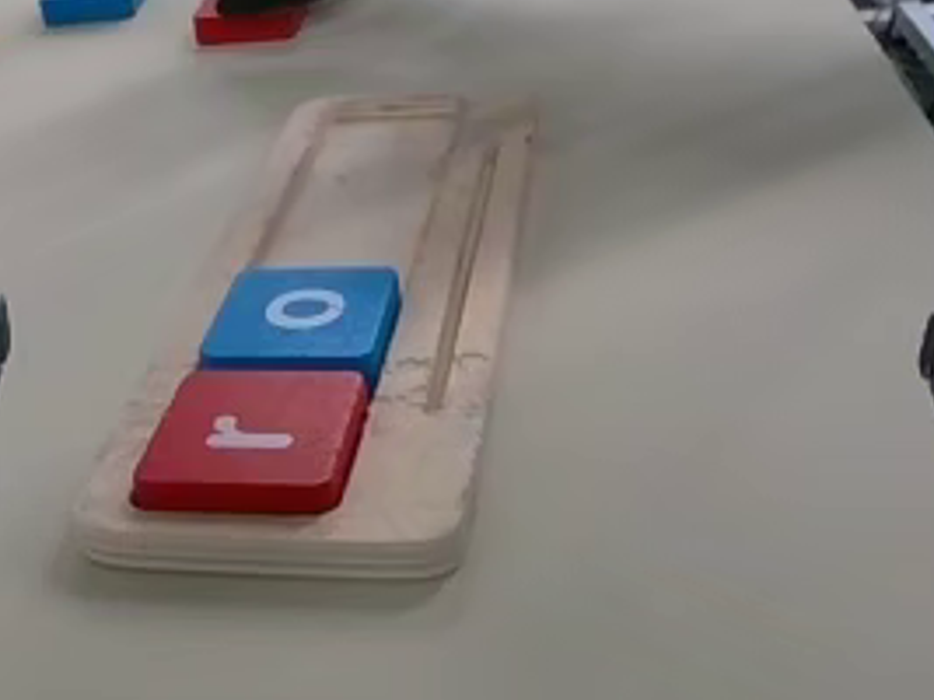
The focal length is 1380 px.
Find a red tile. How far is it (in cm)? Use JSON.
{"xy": [250, 442], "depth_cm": 20.1}
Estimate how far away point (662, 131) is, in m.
0.304
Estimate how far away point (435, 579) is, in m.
0.185
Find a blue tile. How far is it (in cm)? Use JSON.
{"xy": [288, 320], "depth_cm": 23.1}
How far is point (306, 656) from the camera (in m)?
0.175
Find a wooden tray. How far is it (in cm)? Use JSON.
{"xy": [414, 187], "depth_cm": 29.1}
